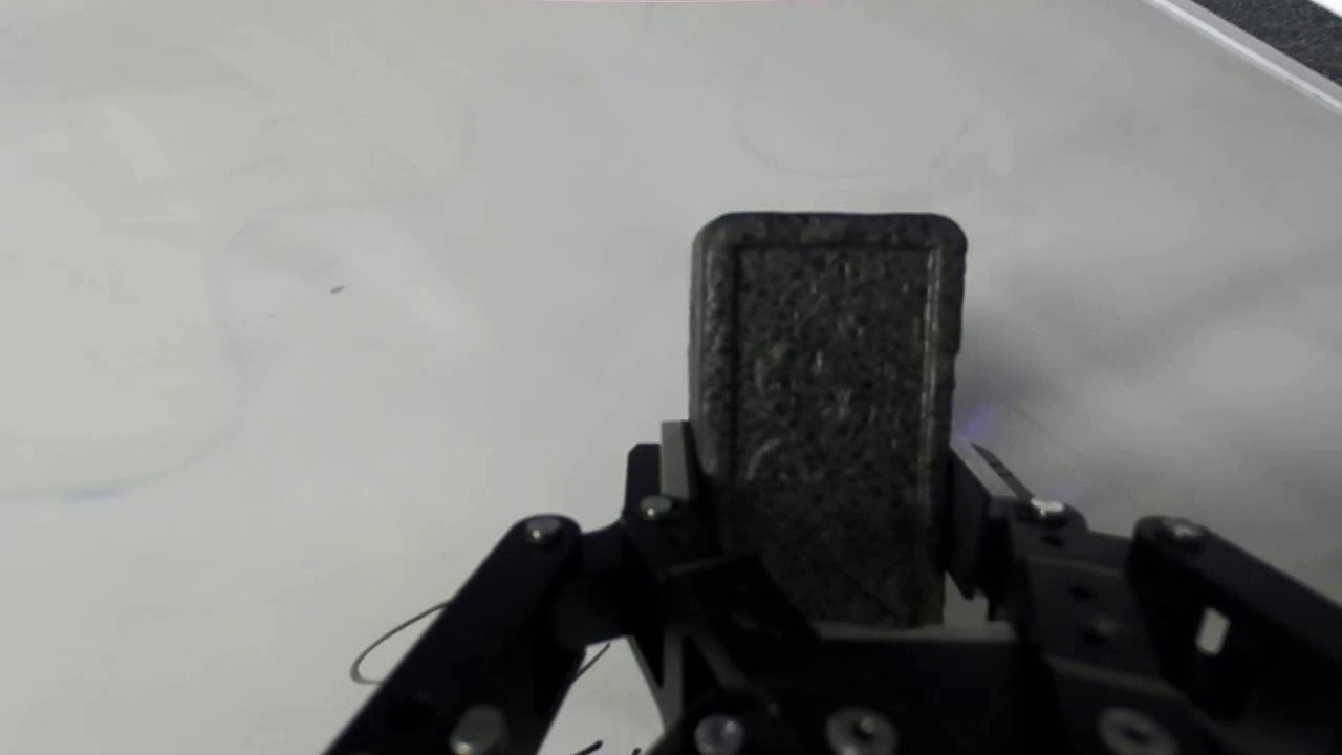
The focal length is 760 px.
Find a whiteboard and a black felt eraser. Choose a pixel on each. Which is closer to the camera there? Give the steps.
Whiteboard: pixel (356, 206), depth ≈ 24.9 cm
Black felt eraser: pixel (826, 289), depth ≈ 14.4 cm
Comparison: 14.4 < 24.9
Closer to the camera: black felt eraser
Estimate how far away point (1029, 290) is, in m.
0.289
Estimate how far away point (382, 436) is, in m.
0.209
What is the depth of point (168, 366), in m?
0.208
